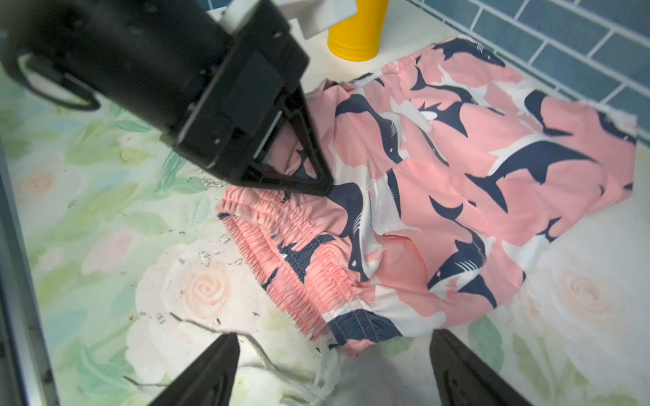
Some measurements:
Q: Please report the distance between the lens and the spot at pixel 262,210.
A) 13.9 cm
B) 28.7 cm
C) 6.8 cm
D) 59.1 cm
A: A) 13.9 cm
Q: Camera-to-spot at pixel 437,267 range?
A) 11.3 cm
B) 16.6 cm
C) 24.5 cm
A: B) 16.6 cm
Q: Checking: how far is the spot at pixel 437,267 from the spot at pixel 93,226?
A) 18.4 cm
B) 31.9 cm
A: B) 31.9 cm
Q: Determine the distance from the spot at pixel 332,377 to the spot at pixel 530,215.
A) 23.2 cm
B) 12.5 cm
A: A) 23.2 cm
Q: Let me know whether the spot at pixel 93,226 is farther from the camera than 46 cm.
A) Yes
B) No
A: B) No
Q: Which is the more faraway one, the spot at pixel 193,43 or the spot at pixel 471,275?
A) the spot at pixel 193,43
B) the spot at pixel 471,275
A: B) the spot at pixel 471,275
